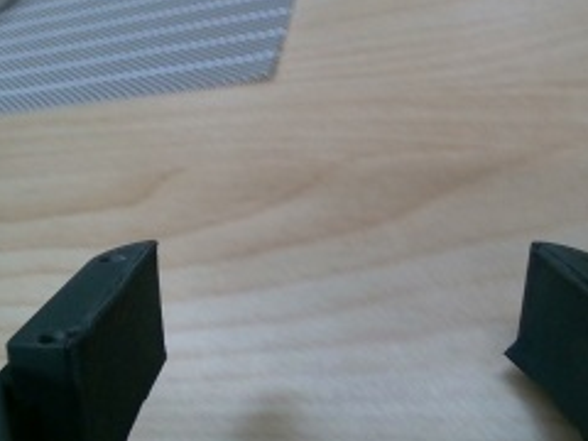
**Question:** Tell me the distance from the viewpoint to pixel <407, 1>. Give it in cm. Just the number.
**Answer:** 18.5

**Question:** How far away does pixel <363, 368> sit from the point where this was shot (cm)? Just the number.
**Answer:** 11.5

**Question:** Taking pixel <50, 182> as the reference, how far behind it is pixel <101, 33> in depth (cm)? Just the number.
**Answer:** 4.9

**Question:** camera to pixel <221, 324> distance pls
Give it in cm. Just the number.
**Answer:** 13.1

